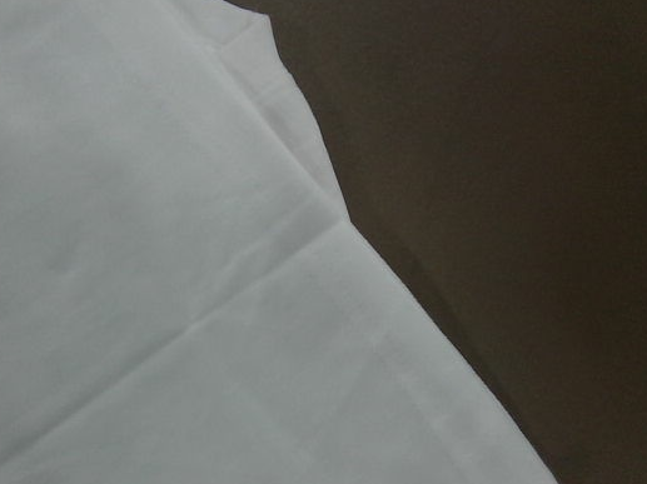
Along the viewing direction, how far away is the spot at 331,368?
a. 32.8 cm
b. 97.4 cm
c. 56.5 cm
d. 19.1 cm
d.

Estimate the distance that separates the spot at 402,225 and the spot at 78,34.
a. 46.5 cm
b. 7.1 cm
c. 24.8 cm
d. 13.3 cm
d.

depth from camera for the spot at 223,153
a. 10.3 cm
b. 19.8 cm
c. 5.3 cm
b.

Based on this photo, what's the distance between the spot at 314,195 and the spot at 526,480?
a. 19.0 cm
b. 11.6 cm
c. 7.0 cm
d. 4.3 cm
b.

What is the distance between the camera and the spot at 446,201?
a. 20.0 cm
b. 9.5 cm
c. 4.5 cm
a.

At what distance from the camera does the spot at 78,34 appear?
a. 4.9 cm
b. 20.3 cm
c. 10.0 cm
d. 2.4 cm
b.

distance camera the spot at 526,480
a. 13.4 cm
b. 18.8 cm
b.

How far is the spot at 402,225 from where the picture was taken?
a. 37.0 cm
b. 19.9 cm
b.

